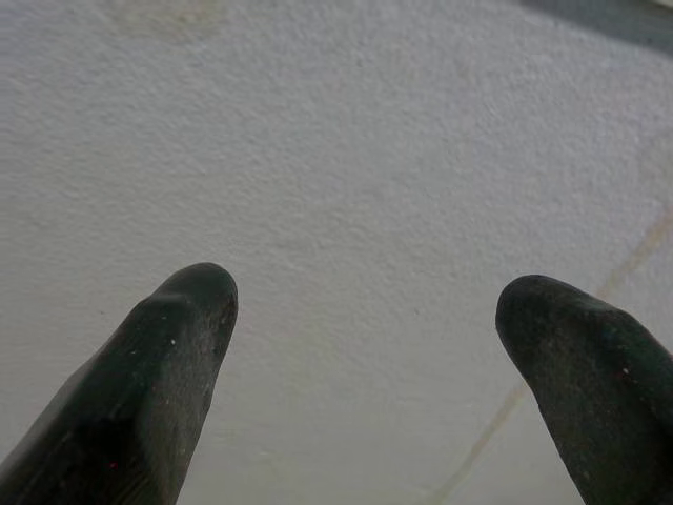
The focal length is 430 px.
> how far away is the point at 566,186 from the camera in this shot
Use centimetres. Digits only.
17.5
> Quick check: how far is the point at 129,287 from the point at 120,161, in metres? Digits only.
0.067
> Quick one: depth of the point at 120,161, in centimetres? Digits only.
16.6
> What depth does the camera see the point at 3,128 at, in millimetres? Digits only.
158
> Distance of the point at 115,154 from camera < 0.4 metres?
Yes.
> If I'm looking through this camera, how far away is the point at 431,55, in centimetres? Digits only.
14.4
